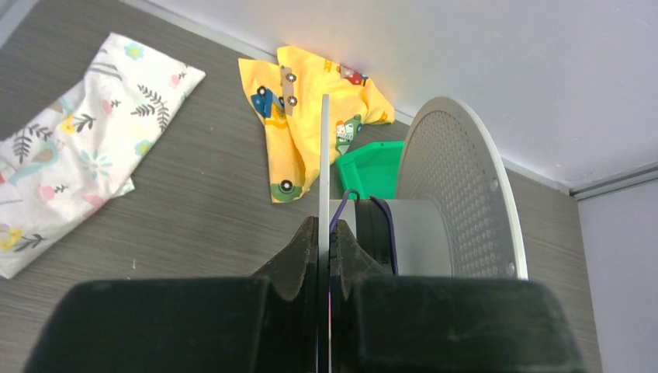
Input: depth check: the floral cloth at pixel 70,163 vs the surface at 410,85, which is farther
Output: The more distant is the surface at 410,85.
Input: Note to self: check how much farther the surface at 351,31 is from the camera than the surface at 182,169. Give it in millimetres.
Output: Looks like 71 mm.
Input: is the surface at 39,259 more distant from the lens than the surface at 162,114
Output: no
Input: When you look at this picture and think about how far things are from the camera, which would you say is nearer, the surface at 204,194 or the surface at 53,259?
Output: Should be the surface at 53,259.
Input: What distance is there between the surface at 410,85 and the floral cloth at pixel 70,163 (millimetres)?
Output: 533 mm or so.
